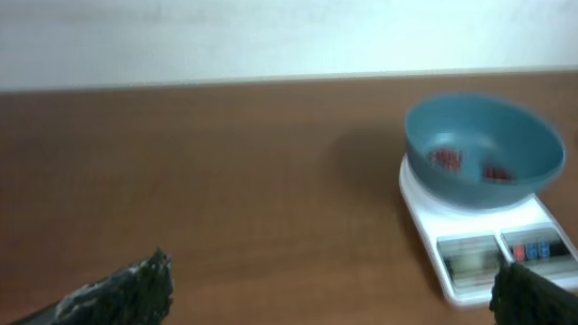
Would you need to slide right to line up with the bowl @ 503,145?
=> yes
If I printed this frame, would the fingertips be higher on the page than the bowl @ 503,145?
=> no
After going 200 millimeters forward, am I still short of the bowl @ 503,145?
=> yes
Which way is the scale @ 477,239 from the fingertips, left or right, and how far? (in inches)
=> right 5.8 inches
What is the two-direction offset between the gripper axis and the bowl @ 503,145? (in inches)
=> right 8.2 inches, down 4.4 inches
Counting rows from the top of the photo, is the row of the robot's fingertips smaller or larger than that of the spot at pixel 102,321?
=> smaller
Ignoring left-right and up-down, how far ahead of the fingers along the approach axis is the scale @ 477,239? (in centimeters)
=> 22.0 centimeters
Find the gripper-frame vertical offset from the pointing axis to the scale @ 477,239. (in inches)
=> down 6.7 inches
